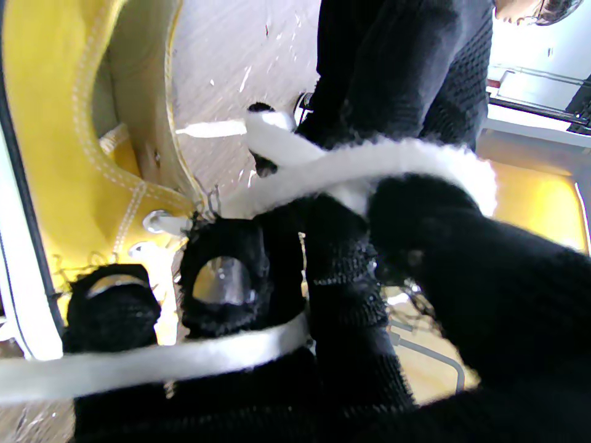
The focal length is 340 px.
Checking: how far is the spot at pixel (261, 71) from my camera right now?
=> 0.351m.
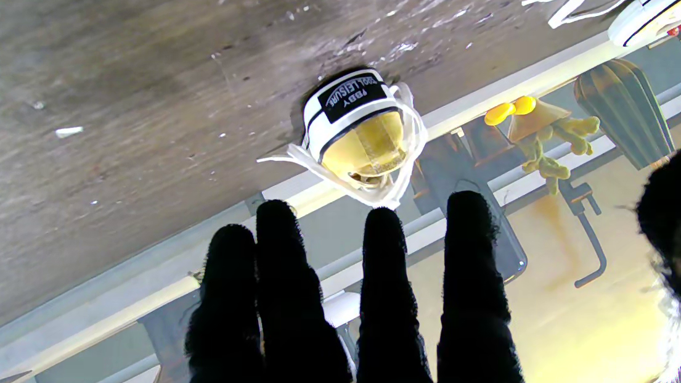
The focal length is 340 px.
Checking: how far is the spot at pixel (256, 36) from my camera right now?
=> 0.134m.
